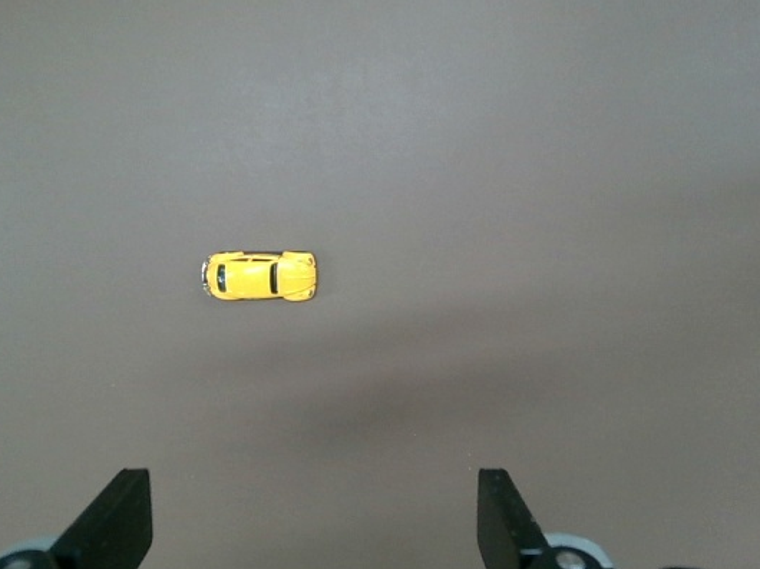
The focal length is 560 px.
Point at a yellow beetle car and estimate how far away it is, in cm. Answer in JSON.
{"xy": [230, 274], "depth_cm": 51.9}
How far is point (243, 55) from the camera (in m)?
0.522
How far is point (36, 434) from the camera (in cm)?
57.2
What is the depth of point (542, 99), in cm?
52.9
